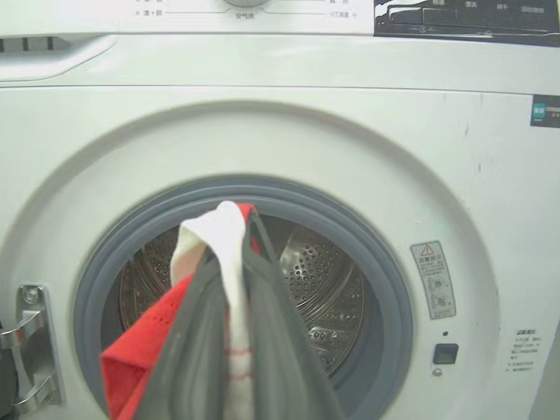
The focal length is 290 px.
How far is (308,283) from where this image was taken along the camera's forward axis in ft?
0.989

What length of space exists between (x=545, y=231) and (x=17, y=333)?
48.0 cm

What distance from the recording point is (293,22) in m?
0.211

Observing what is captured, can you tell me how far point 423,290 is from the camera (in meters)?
0.286

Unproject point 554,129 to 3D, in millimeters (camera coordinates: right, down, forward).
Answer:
(226, -67, 247)

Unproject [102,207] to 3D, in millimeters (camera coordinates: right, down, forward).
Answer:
(-155, -2, 232)

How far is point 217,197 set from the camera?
0.240 m

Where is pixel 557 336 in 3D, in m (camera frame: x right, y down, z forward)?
(0.268, 0.122, 0.292)

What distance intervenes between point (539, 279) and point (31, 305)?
0.473m

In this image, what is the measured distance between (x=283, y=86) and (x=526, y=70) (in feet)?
0.645

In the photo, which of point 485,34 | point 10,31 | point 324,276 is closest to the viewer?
point 10,31

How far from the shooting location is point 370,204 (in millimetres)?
260

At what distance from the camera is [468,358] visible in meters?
0.300

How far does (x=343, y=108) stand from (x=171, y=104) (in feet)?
0.436

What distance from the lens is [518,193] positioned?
9.98 inches

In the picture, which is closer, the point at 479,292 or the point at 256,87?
the point at 256,87

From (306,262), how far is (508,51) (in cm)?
24.6

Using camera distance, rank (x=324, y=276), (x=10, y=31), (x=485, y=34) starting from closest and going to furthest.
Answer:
(x=10, y=31) → (x=485, y=34) → (x=324, y=276)

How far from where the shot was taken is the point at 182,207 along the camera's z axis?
238 millimetres

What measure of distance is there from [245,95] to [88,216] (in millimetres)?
171

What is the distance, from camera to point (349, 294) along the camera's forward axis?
30.7 cm

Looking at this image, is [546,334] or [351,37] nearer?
[351,37]
